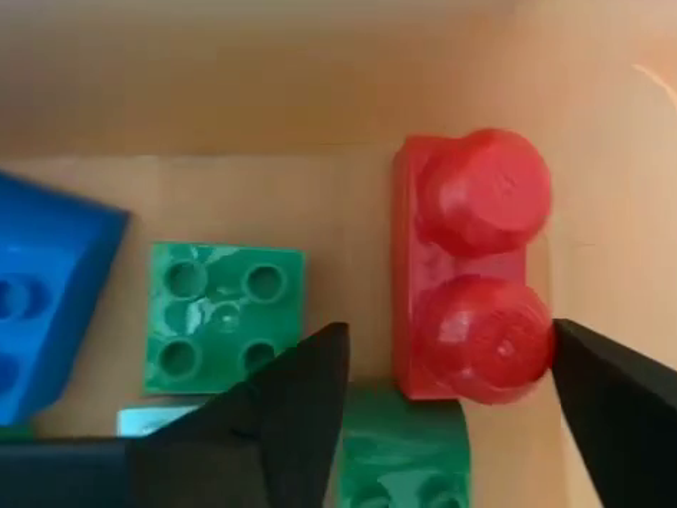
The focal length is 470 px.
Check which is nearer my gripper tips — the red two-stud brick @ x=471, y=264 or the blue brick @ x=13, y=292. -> It's the red two-stud brick.
